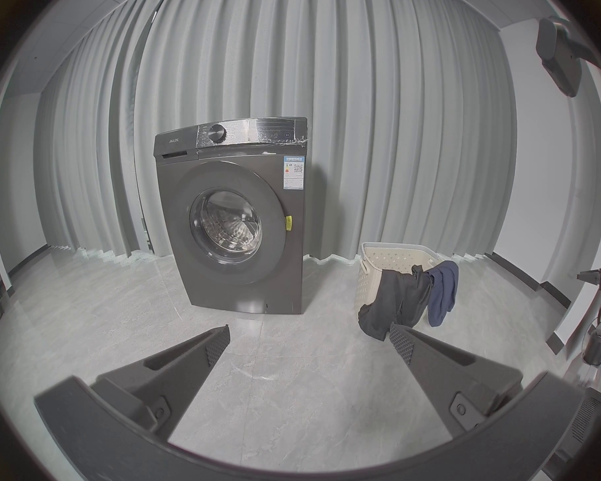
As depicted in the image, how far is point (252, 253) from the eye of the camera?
0.647 metres

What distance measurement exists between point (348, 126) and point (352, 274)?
1.013m

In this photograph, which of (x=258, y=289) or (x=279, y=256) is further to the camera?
(x=258, y=289)

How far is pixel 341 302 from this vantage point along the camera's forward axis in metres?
0.905

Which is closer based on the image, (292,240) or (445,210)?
(292,240)

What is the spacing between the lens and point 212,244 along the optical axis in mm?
717

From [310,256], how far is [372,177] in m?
0.762

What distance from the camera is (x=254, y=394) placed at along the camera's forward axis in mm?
461

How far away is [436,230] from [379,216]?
0.618m

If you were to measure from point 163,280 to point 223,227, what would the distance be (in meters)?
0.781

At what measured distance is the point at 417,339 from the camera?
0.067m

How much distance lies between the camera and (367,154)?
98.9 cm

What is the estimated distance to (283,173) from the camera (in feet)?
1.802

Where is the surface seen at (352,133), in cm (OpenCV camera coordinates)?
(33.5, -70.2, 99.3)

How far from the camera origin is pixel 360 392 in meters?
0.461

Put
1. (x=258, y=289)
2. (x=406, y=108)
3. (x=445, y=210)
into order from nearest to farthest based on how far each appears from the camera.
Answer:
(x=258, y=289) < (x=406, y=108) < (x=445, y=210)

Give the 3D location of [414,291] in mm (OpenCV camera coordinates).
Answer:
(415, 185, 541)

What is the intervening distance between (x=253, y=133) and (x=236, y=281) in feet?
1.824

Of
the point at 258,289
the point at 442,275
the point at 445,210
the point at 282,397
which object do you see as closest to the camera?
the point at 282,397

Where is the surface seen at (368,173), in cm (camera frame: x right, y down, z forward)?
(46.2, -46.0, 107.9)

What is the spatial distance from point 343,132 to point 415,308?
108.7 cm

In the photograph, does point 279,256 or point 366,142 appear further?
point 366,142

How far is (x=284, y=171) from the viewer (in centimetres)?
54.7
